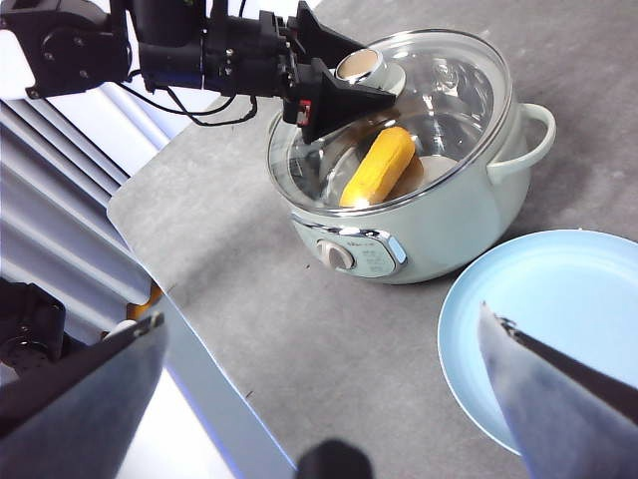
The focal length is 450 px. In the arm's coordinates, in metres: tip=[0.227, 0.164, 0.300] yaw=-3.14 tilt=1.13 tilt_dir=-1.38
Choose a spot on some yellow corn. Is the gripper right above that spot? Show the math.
Yellow corn: at (379, 165)
Spot straight below the gripper: below the image
Gap right in the image ~ -0.015 m
Gap up in the image ~ 0.294 m
Image right, in the arm's axes = (cos(yaw), sin(yaw)) = (cos(-3.14), sin(-3.14)) = (-1.000, -0.002)
Image up, in the arm's axes = (-sin(yaw), cos(yaw)) = (0.002, -1.000)
Move = gap right * image right + gap up * image up = -0.015 * (-1.000, -0.002) + 0.294 * (0.002, -1.000) = (0.016, -0.294) m
Goal = tip + move = (0.227, 0.164) + (0.016, -0.294) = (0.243, -0.130) m
Length of the move = sqrt(0.016**2 + (-0.294)**2) = 0.294 m
Lined up (within 0.02 m)? 0.294 >= 0.02, so no
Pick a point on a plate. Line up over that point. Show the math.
Plate: at (558, 330)
Spot straight below the gripper: below the image
Gap right in the image ~ 0.104 m
Gap up in the image ~ 0.122 m
Image right, in the arm's axes = (cos(yaw), sin(yaw)) = (cos(-3.14), sin(-3.14)) = (-1.000, -0.002)
Image up, in the arm's axes = (-sin(yaw), cos(yaw)) = (0.002, -1.000)
Move = gap right * image right + gap up * image up = 0.104 * (-1.000, -0.002) + 0.122 * (0.002, -1.000) = (-0.104, -0.122) m
Goal = tip + move = (0.227, 0.164) + (-0.104, -0.122) = (0.123, 0.042) m
Length of the move = sqrt((-0.104)**2 + (-0.122)**2) = 0.160 m
Lined up before moving (within 0.02 m)? 0.160 >= 0.02, so no
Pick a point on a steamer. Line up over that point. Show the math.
Steamer: at (419, 214)
Spot straight below the gripper: below the image
Gap right in the image ~ 0.019 m
Gap up in the image ~ 0.185 m
Image right, in the arm's axes = (cos(yaw), sin(yaw)) = (cos(-3.14), sin(-3.14)) = (-1.000, -0.002)
Image up, in the arm's axes = (-sin(yaw), cos(yaw)) = (0.002, -1.000)
Move = gap right * image right + gap up * image up = 0.019 * (-1.000, -0.002) + 0.185 * (0.002, -1.000) = (-0.019, -0.185) m
Goal = tip + move = (0.227, 0.164) + (-0.019, -0.185) = (0.208, -0.021) m
Length of the move = sqrt((-0.019)**2 + (-0.185)**2) = 0.186 m
Lined up before moving (within 0.02 m)? 0.186 >= 0.02, so no
